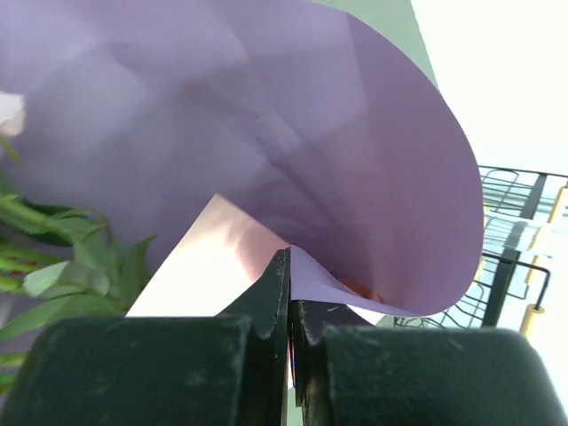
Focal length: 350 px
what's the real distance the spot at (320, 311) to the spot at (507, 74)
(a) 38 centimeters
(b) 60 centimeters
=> b
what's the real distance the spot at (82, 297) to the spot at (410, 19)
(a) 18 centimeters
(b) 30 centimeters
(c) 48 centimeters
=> c
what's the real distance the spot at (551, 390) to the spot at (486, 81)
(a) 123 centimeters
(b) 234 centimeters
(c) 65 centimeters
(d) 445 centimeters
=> c
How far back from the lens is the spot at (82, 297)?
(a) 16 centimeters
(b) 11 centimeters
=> a
